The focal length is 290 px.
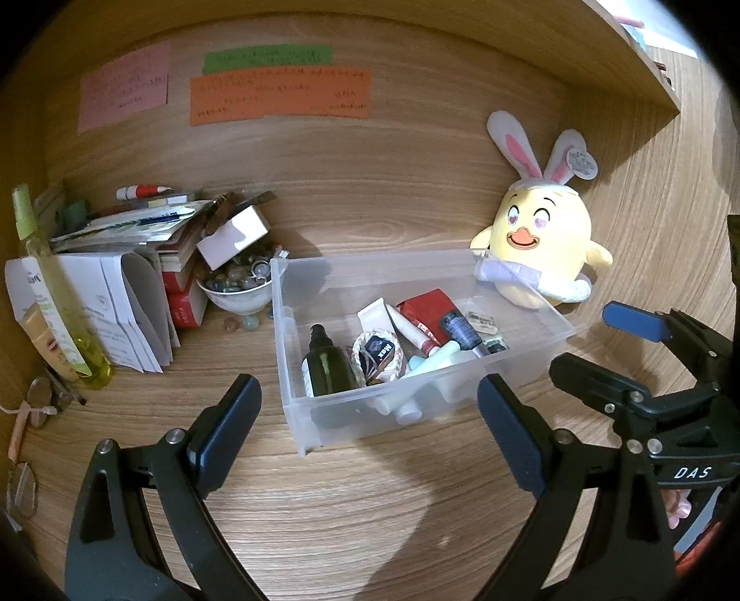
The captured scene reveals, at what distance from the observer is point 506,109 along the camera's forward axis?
303 mm

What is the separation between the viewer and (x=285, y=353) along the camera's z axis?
6.74 inches

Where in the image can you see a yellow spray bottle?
(55, 296)

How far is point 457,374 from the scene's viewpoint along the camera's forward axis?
0.589 feet

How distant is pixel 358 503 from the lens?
0.529ft

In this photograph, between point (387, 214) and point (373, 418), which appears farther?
point (387, 214)

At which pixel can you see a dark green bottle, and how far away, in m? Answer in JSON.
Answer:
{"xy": [326, 365], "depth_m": 0.208}

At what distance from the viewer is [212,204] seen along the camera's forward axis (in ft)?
0.820

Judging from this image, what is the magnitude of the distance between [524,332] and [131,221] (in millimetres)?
418

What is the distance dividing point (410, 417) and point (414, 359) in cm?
6.4

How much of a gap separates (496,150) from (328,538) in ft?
1.556

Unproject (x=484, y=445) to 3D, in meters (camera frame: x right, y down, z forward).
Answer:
(0.096, 0.123, 0.202)

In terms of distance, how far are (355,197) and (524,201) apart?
8.60 inches

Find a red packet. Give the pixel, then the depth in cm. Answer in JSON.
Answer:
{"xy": [428, 307], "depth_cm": 30.2}

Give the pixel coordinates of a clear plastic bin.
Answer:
[493,297]

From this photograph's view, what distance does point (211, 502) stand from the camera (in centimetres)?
14.1

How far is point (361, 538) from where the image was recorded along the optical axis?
0.139 metres

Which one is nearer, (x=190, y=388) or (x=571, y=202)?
(x=190, y=388)

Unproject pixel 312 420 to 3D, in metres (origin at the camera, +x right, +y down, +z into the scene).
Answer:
(-0.034, 0.073, 0.157)

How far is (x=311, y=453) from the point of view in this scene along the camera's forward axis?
0.624 feet

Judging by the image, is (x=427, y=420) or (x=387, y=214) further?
(x=387, y=214)
